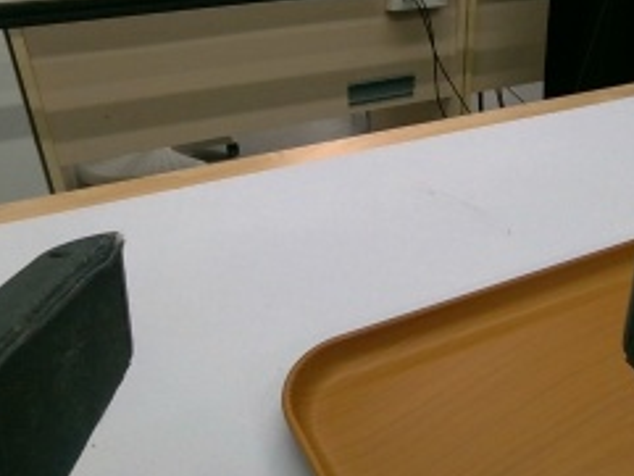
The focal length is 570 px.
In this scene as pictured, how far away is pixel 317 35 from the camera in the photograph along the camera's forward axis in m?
1.414

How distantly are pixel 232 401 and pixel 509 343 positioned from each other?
0.371 ft

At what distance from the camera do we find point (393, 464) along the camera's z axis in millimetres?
186

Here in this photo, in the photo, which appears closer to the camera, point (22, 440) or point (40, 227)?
point (22, 440)

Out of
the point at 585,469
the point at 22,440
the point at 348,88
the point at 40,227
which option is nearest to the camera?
the point at 22,440

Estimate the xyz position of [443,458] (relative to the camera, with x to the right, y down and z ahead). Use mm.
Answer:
(41, 71, 186)

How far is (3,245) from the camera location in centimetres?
34.5

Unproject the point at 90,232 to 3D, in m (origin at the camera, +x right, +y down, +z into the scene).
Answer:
(-0.142, -0.003, 0.357)

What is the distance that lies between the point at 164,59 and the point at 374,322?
120.7cm

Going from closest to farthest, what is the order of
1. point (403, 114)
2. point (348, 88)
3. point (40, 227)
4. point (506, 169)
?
point (40, 227)
point (506, 169)
point (348, 88)
point (403, 114)

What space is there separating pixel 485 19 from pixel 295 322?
1520mm

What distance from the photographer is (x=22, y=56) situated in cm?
119.3

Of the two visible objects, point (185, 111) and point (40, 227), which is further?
point (185, 111)

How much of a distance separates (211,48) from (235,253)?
3.720ft

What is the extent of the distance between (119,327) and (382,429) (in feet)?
0.435

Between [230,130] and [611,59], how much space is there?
3.093ft

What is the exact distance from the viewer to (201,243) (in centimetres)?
33.6

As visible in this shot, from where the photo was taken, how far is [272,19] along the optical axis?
4.443ft

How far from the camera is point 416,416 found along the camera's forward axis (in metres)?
0.202

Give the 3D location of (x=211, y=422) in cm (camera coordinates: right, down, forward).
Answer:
(-3.8, 6.7, 20.9)

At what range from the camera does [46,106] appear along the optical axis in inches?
49.62

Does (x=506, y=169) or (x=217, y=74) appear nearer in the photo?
(x=506, y=169)

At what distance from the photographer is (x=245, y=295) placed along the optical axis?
28.2 centimetres
